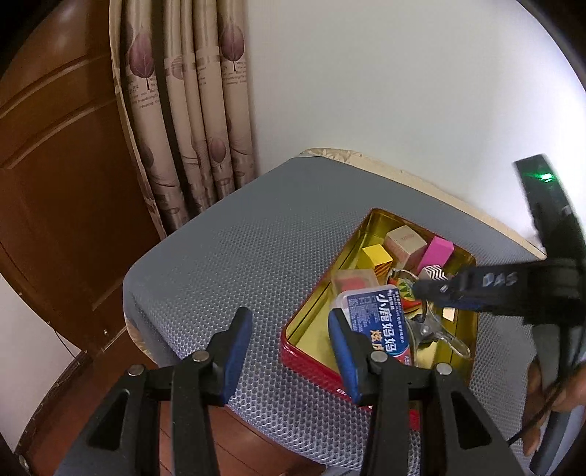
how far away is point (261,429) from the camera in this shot 172mm
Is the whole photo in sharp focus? No, the black gripper part at the upper right is blurry while most of the scene is sharp.
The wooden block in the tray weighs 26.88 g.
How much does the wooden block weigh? The wooden block weighs 26.88 g.
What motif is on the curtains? Leaves
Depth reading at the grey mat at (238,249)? 331mm
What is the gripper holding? Nothing that can be seen
